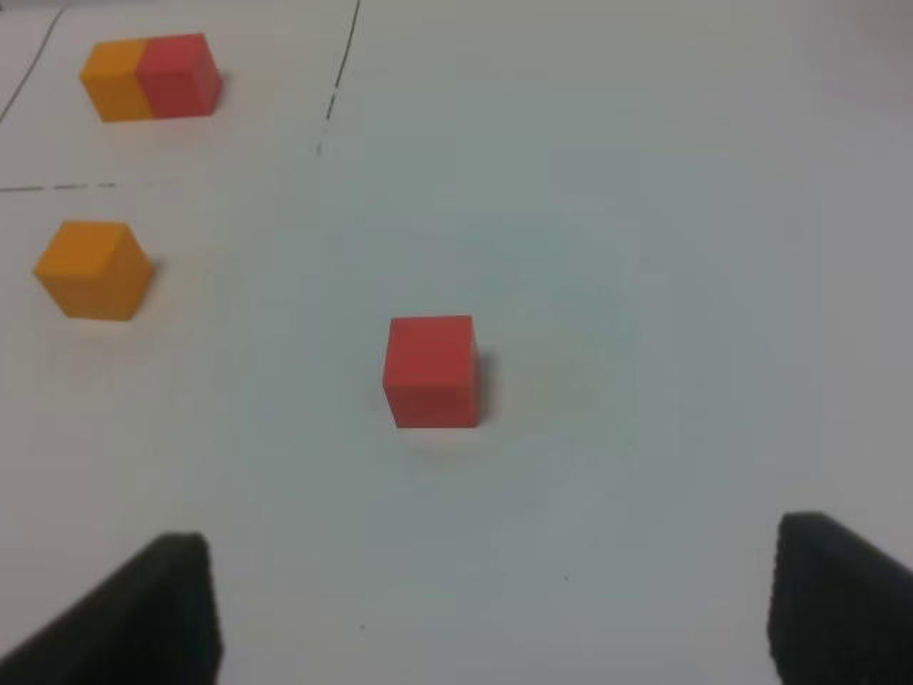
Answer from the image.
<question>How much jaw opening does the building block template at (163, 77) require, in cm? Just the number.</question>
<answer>5.3</answer>
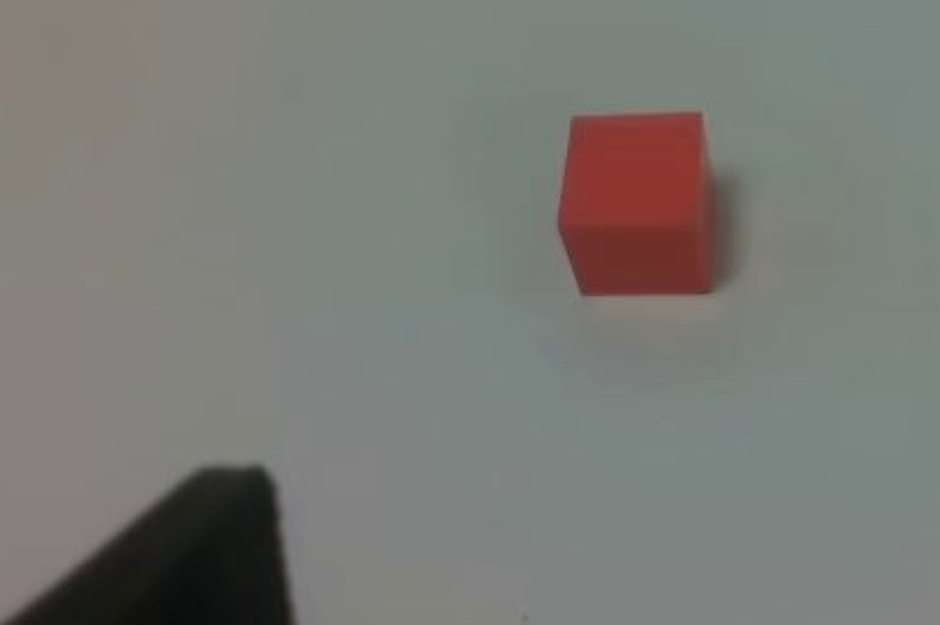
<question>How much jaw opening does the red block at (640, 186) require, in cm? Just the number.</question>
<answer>4.3</answer>
